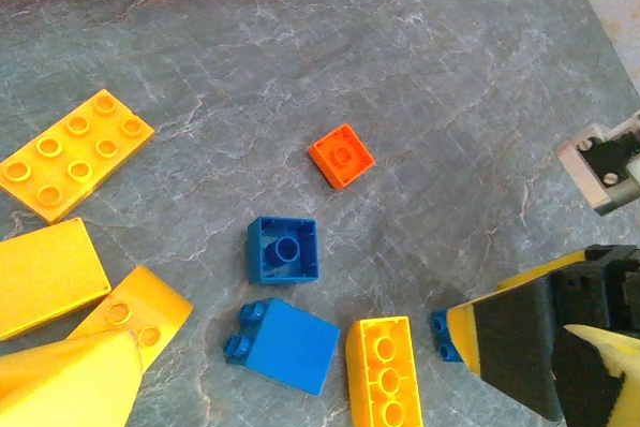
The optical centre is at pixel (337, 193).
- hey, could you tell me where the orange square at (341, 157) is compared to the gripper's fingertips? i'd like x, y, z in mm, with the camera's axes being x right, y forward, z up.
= [1, 175, 57]
